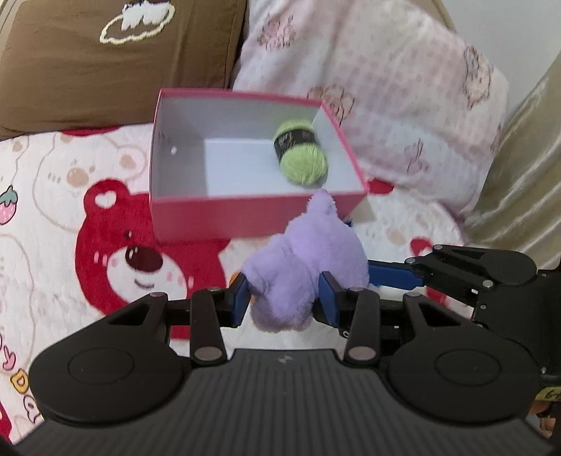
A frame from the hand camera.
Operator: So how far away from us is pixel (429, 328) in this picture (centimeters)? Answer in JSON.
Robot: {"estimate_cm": 6.5}
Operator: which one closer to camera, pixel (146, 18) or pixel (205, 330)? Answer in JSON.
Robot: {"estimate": "pixel (205, 330)"}
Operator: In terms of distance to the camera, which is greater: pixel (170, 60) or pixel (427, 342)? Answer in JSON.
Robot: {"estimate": "pixel (170, 60)"}
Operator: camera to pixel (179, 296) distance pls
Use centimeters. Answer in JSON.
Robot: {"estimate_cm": 29.9}
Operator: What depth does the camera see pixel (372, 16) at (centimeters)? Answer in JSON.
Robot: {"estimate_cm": 33.7}
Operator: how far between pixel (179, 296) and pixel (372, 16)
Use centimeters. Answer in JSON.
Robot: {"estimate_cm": 53.4}
